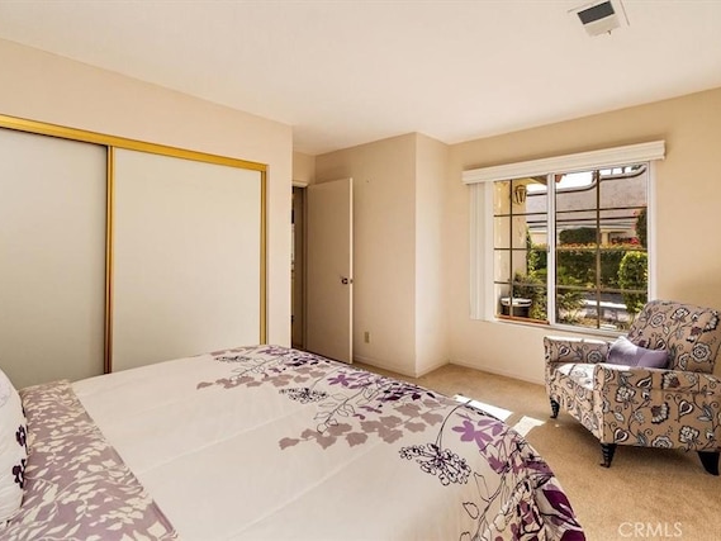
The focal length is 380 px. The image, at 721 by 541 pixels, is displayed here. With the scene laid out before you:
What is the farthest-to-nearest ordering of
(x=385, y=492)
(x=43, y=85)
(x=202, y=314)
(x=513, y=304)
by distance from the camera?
1. (x=513, y=304)
2. (x=202, y=314)
3. (x=43, y=85)
4. (x=385, y=492)

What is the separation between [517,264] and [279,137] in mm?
2617

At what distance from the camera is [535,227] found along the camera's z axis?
3710 millimetres

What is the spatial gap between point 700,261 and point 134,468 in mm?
3633

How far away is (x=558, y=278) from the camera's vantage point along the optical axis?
141 inches

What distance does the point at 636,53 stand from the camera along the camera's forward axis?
2.27 meters

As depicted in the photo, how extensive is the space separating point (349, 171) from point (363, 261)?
1.02 meters

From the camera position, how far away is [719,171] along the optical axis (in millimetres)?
2754

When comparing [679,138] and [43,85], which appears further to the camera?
[679,138]

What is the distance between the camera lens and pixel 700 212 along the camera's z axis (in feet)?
9.28

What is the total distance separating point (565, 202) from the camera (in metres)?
3.50

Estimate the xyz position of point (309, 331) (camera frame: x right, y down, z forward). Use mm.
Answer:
(-616, 727, 4481)

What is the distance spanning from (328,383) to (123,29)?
2.12 metres

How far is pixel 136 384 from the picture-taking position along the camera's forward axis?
1.54 m

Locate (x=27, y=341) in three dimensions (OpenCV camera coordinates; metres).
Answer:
(-1.95, 0.41, 2.13)

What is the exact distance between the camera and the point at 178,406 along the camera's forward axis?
1325 mm

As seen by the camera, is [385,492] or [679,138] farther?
[679,138]

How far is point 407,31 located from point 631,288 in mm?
2733

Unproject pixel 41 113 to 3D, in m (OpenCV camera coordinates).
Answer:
(-1.86, -0.91, 2.11)

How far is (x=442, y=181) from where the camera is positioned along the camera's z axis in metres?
4.05

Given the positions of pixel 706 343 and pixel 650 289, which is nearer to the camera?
pixel 706 343

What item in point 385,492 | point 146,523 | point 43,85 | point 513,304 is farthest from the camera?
point 513,304

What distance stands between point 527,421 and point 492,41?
8.24 ft
